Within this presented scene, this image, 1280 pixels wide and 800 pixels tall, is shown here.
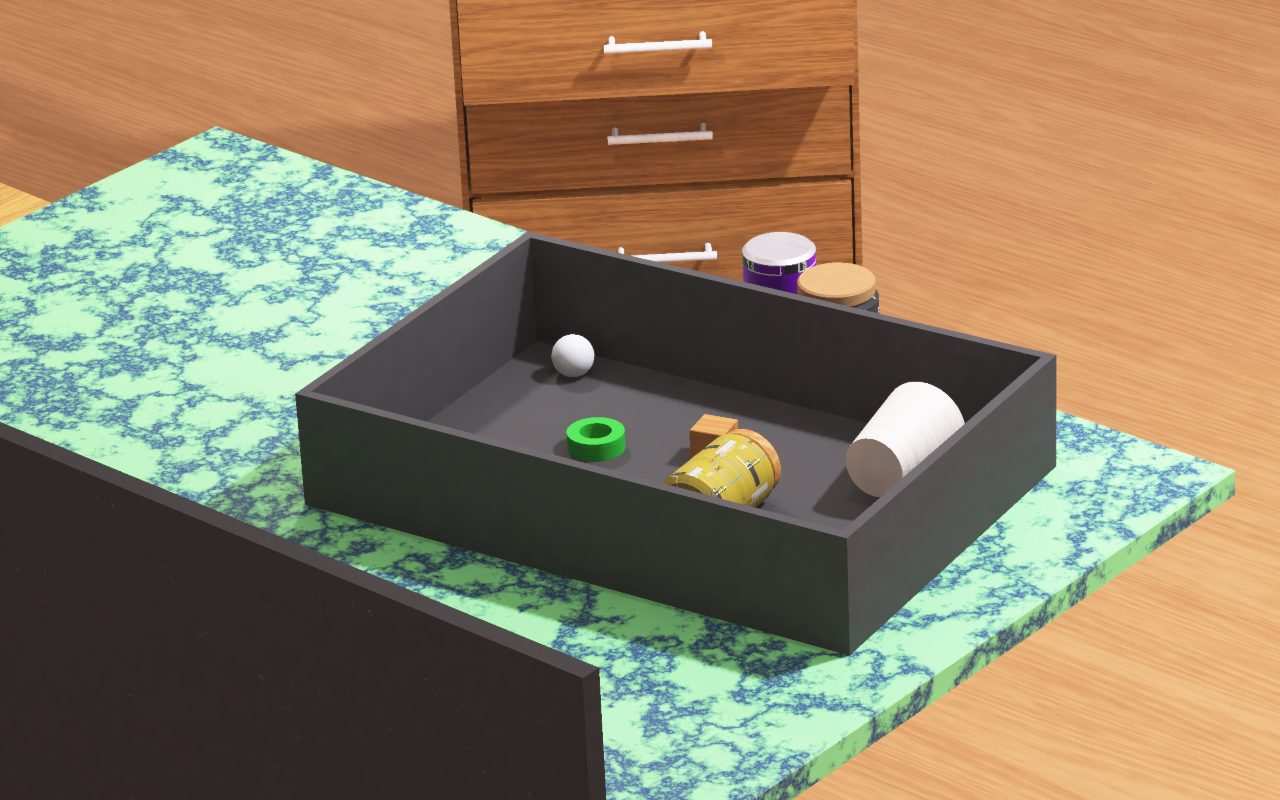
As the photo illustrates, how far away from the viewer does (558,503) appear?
409.1 cm

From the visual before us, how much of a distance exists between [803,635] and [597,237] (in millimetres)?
1765

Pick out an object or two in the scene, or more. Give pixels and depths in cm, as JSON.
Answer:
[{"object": "ball", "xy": [572, 355], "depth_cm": 445.0}]

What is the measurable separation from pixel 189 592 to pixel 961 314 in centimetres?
240.8

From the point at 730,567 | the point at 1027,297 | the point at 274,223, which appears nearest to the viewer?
the point at 730,567

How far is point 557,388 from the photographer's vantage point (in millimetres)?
4456

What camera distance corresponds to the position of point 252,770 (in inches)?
152.40

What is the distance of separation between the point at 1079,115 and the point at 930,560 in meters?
2.662

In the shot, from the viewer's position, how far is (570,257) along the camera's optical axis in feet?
14.699

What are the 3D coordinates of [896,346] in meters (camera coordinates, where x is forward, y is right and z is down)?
(4.304, 0.248, -0.052)

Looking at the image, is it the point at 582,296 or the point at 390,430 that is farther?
the point at 582,296

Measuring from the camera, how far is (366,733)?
3742mm

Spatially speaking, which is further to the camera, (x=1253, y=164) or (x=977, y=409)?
(x=1253, y=164)

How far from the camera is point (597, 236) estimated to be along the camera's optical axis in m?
5.699

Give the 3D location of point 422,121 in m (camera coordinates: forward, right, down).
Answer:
(6.732, -0.328, -0.421)

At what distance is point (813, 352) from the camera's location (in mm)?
4363

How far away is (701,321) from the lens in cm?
442.3

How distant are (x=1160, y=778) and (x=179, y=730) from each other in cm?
148.6
